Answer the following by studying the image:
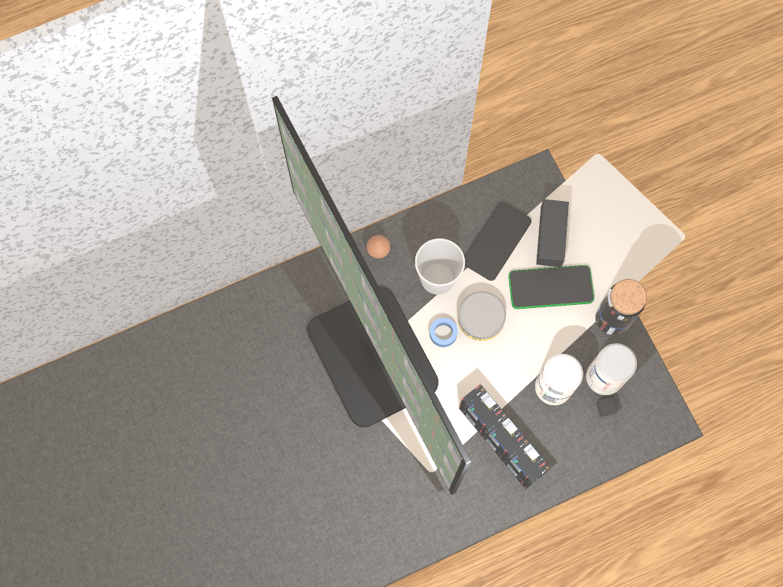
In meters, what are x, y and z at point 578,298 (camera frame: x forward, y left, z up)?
(2.000, -0.337, -0.009)

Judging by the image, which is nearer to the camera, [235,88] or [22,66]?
[22,66]

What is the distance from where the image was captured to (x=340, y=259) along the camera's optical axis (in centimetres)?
169.4

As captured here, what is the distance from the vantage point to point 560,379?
1.842 m

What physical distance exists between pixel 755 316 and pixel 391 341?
5.212 feet

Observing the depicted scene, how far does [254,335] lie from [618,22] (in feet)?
5.357

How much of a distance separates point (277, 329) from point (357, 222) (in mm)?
910

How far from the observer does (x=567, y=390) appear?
1.839 metres

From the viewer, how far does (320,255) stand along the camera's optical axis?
6.668ft

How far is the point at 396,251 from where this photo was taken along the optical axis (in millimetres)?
2035

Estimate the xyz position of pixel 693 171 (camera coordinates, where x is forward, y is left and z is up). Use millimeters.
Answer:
(2959, -807, 326)

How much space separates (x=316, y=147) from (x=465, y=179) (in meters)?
0.709

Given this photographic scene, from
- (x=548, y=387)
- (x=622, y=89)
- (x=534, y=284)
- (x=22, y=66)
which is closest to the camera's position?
(x=22, y=66)

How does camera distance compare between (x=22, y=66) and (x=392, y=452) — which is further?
(x=392, y=452)

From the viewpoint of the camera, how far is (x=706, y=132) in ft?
9.813

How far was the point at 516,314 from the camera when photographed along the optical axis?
200.0 centimetres

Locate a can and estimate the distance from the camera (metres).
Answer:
[611,369], 1.847 metres

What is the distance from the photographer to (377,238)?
1998 mm
